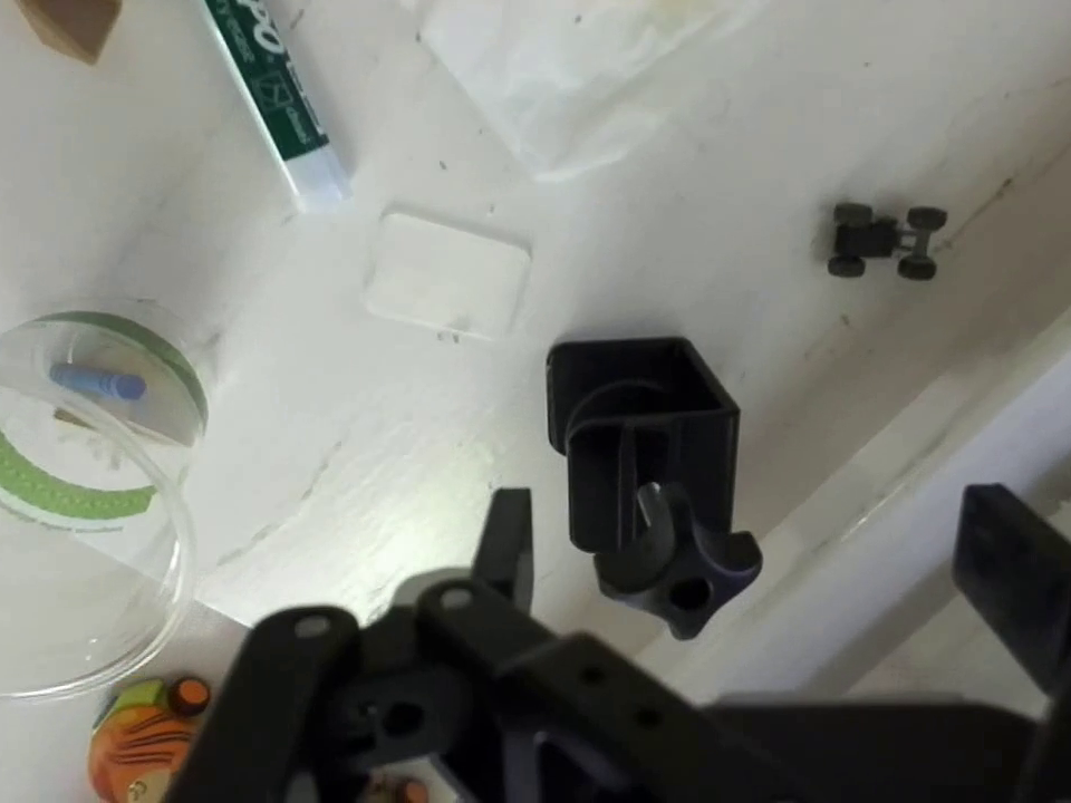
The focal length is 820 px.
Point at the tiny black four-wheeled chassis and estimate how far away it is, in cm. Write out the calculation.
Pixel: (867, 239)
Edge pixels: (832, 239), (929, 244)
Size in the image = √((929 - 832)² + (244 - 239)²) = 97 px
Actual size ≈ 3.4 cm
Distance from the camera = focal length · actual size / size in the image = 820 · 3.4 / 97 = 28.7 cm
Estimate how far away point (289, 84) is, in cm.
23.7
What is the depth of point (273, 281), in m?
0.275
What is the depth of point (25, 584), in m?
0.227
